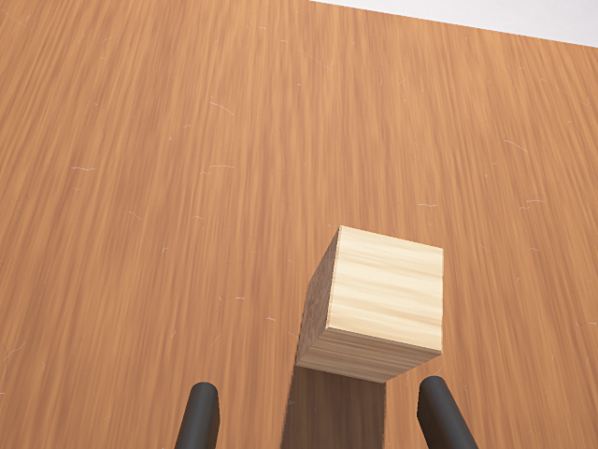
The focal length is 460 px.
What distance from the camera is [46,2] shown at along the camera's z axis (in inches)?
14.01

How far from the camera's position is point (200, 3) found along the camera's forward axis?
38.4 cm

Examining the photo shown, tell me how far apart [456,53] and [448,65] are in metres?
0.019

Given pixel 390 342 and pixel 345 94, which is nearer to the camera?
pixel 390 342

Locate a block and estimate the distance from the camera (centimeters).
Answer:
(373, 307), 20.0 centimeters

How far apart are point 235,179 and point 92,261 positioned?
102mm

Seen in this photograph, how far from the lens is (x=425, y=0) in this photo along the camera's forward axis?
4.691 feet

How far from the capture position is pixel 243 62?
362 mm

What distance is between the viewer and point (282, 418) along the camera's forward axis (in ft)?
0.814

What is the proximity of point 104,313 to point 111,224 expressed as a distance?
0.182 ft

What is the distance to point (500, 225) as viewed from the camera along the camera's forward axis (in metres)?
0.331

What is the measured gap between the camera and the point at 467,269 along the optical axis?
1.016 feet

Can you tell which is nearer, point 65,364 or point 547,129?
point 65,364

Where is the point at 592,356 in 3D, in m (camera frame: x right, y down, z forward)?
(0.187, 0.084, 0.296)

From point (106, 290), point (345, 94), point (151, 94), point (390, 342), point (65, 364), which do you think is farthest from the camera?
point (345, 94)

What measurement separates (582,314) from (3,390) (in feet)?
1.136

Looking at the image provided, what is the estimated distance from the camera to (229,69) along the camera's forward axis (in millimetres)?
356

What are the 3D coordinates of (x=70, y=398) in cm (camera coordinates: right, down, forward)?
(-11.6, 8.9, 23.6)
